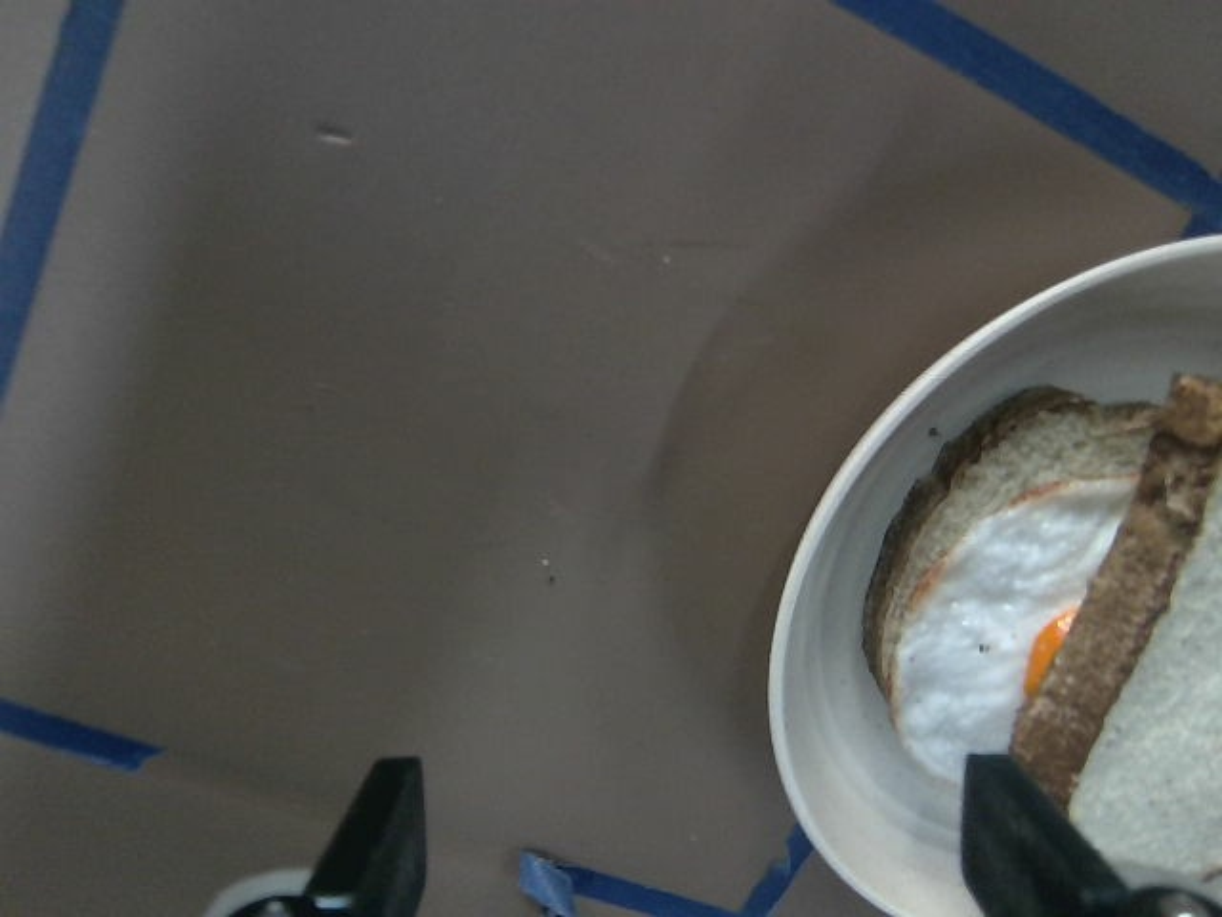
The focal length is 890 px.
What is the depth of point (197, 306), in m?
0.193
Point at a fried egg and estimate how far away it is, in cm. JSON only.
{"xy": [1020, 568], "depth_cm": 20.9}
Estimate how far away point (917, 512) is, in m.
0.214
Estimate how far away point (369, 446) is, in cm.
20.8
